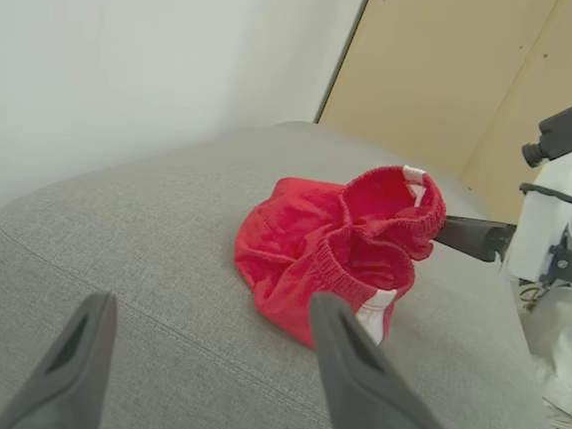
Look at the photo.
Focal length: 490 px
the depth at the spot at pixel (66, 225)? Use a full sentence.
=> The spot at pixel (66, 225) sits 0.390 metres from the camera.
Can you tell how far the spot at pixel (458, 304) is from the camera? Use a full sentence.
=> By my estimate, the spot at pixel (458, 304) is 0.503 metres from the camera.
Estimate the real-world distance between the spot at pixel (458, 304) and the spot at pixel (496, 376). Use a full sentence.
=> The distance from the spot at pixel (458, 304) to the spot at pixel (496, 376) is 0.098 metres.
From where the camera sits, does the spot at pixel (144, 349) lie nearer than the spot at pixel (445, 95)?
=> yes
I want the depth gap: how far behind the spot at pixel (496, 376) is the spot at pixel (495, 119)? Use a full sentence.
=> The depth gap between the spot at pixel (496, 376) and the farther spot at pixel (495, 119) is 1.388 metres.
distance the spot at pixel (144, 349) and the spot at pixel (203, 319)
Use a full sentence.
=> The 3D distance between the spot at pixel (144, 349) and the spot at pixel (203, 319) comes to 0.048 metres.
